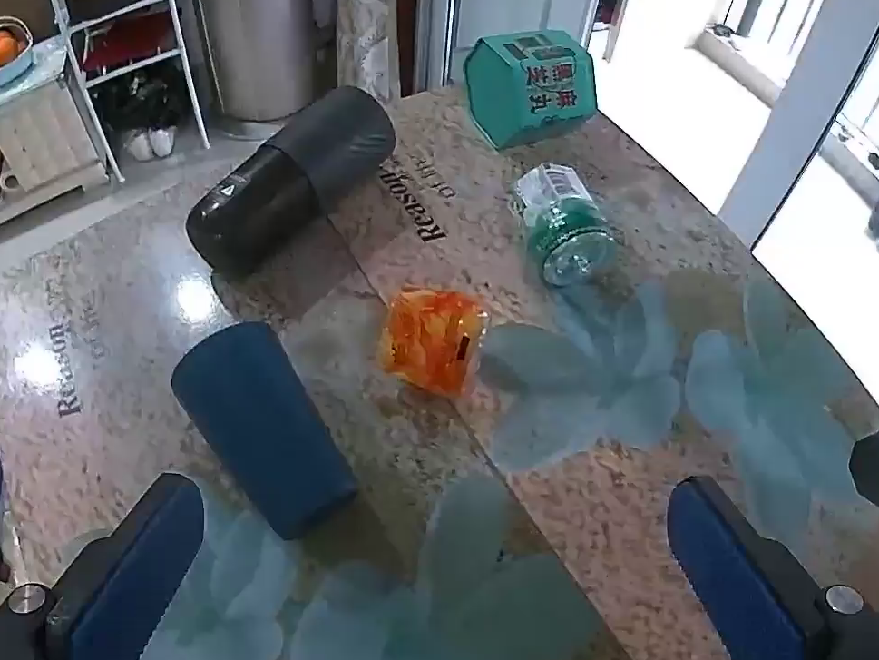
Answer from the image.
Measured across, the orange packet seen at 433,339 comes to fifty-five millimetres.
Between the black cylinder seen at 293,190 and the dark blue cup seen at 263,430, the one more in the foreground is the dark blue cup.
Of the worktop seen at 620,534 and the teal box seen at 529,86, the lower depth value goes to the worktop.
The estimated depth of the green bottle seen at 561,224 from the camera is three hundred eighty millimetres.
